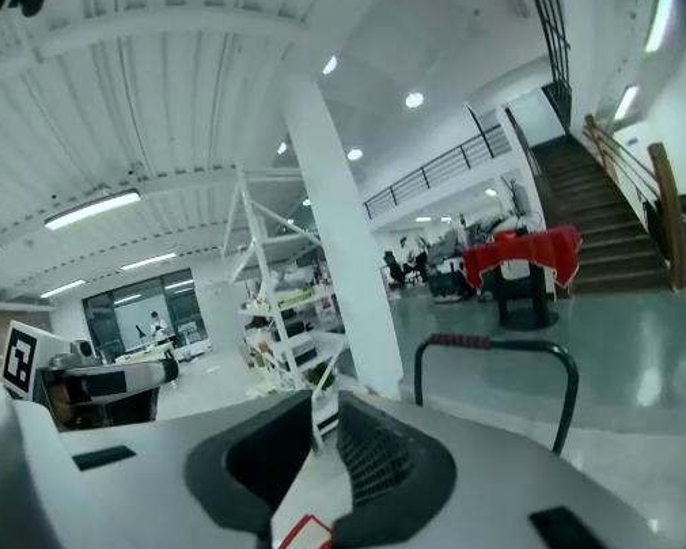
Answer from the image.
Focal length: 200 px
- How far away does pixel (474, 180) sit from the point where this was shot? [feet]
- 17.2 ft
- How far away does the cart handle at pixel (495, 344) sit from the point where this was shot? [feet]
- 1.6 ft
- How far away does pixel (444, 242) sit from the point where this was shot? [feet]
- 10.4 ft
- How far away does pixel (251, 201) sit from the point where this was shot? [feet]
- 3.8 ft
- How far away does pixel (436, 379) sit from the point where this was shot? [feet]
- 4.0 ft
- How far away does pixel (363, 147) sit from the point where this was shot? [feet]
- 23.4 ft
- Tell me how far it is between the cart handle at pixel (495, 344) and pixel (363, 147). [feet]
- 27.2 ft
- What's farther from the viewpoint: pixel (478, 127) or pixel (189, 218)?
- pixel (478, 127)
